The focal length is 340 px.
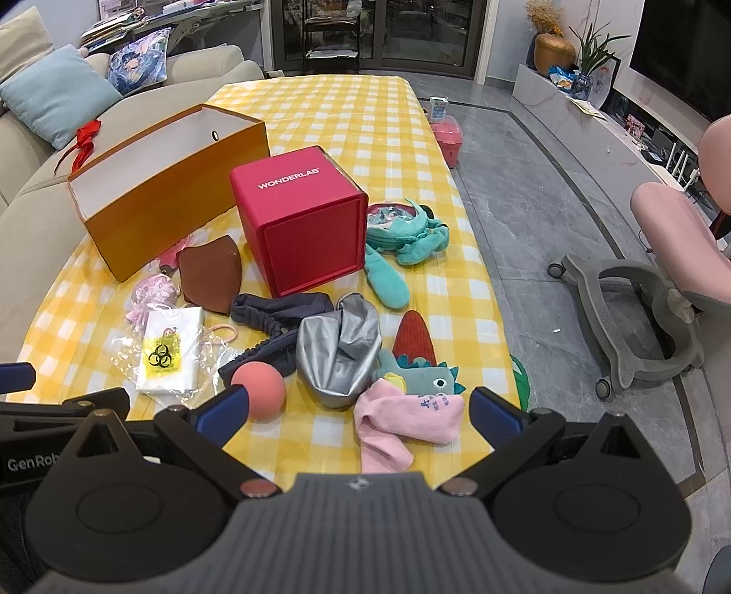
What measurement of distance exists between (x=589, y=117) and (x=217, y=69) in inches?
71.02

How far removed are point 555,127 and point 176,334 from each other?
222.9 cm

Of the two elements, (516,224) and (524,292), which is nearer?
(524,292)

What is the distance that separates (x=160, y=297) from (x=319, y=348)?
0.201m

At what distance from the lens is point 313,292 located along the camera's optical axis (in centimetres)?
36.9

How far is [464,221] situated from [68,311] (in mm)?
583

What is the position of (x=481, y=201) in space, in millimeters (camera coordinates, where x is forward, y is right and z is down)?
(1162, 444, -393)

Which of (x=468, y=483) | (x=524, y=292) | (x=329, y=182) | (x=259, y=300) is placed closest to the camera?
(x=468, y=483)

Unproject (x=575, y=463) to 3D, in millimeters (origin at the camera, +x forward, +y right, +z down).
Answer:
(61, 49, 35)

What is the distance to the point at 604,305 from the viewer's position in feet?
2.518

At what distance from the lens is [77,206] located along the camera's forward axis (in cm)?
32.8

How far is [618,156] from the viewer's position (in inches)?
45.61

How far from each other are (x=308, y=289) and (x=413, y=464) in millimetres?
218

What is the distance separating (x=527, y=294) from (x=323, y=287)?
2.419 ft

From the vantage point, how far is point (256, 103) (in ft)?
2.458

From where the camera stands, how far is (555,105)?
1.578 m

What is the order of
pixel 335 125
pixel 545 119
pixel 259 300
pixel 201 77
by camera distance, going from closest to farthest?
pixel 259 300 → pixel 335 125 → pixel 201 77 → pixel 545 119

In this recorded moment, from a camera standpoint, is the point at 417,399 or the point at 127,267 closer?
the point at 417,399

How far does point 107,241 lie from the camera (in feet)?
1.088

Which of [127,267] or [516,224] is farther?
[516,224]

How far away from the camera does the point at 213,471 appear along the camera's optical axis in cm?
6.4

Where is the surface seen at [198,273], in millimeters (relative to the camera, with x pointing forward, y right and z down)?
(383, -198, -43)

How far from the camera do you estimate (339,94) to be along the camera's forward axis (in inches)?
30.51
